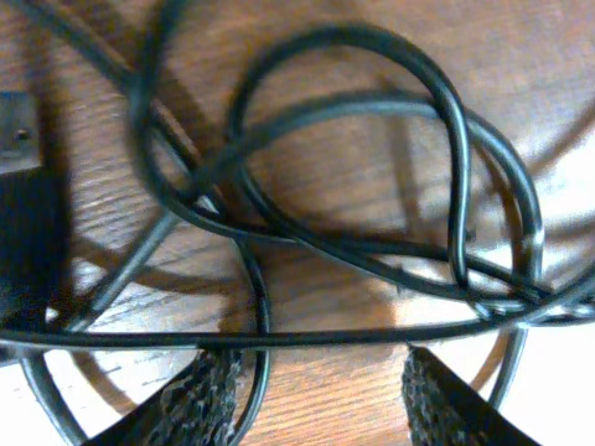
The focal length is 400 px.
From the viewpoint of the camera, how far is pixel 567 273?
0.094 m

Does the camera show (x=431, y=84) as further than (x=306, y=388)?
No

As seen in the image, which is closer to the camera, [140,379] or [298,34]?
[298,34]

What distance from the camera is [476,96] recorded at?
79 mm

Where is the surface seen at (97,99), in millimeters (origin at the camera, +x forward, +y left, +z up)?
(75, 36, 22)

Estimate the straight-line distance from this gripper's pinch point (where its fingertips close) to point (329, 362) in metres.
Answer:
0.004

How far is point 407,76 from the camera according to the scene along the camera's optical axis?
75 millimetres

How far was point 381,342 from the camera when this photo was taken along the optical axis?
0.309ft

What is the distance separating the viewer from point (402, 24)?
0.240 feet

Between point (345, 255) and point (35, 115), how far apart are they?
0.205 feet

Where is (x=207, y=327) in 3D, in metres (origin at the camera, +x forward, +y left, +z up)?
(0.092, 0.020, -0.023)

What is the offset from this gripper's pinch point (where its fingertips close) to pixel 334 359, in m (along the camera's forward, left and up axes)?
(0.003, -0.003, 0.000)

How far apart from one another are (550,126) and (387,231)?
0.042 meters

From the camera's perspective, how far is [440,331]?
9.3 centimetres

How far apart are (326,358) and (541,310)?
5.2 centimetres

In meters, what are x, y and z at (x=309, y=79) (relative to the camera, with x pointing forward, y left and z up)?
(0.076, -0.002, 0.027)

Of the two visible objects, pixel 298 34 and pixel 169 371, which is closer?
pixel 298 34

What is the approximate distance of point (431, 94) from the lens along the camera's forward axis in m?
0.074

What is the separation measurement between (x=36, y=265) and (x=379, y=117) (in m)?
0.069

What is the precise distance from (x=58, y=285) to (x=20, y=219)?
17 mm

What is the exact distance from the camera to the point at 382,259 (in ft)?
0.292

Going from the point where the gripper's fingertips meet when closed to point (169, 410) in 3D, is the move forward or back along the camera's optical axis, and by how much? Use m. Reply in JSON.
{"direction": "back", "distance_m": 0.030}

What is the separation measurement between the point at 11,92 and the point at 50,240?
26 mm

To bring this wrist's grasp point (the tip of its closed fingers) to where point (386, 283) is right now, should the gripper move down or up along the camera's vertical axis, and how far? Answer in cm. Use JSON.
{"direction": "up", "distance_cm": 2.0}

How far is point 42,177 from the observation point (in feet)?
0.245
